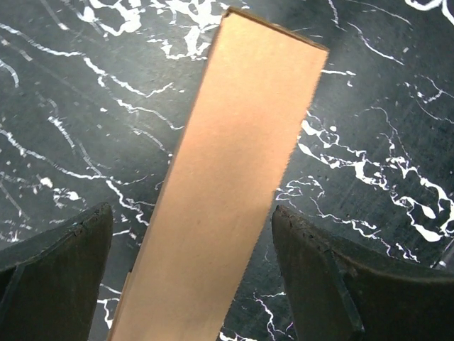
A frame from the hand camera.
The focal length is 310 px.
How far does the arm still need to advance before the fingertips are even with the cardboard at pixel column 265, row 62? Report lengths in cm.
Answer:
4.2
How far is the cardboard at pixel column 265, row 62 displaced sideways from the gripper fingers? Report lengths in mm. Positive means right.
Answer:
+33
